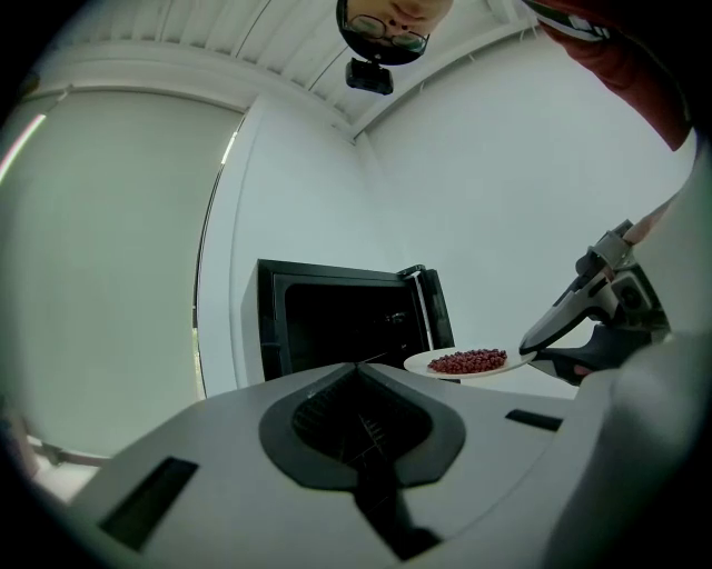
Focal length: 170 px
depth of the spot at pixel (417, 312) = 43 cm
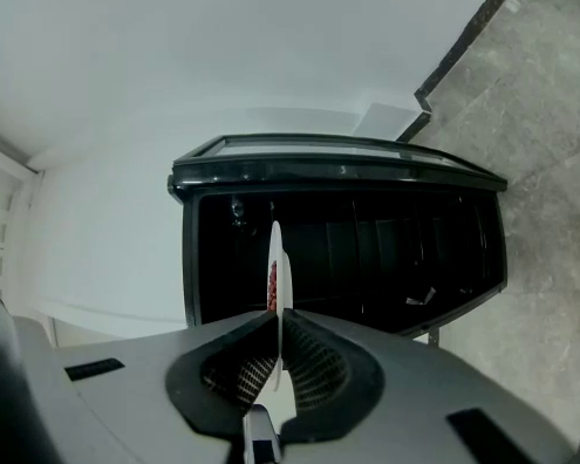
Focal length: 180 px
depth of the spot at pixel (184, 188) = 29 cm
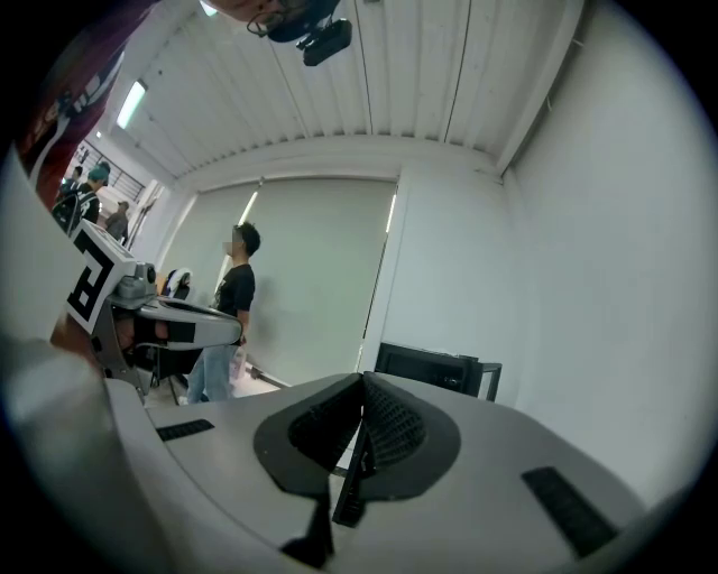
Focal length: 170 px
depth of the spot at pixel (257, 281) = 143 cm
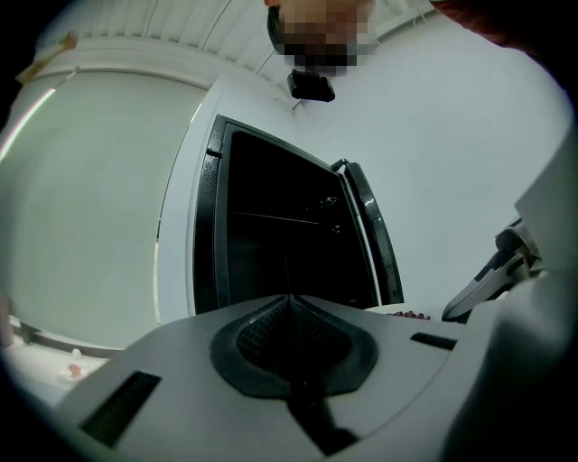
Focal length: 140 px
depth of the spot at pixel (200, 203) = 13 cm
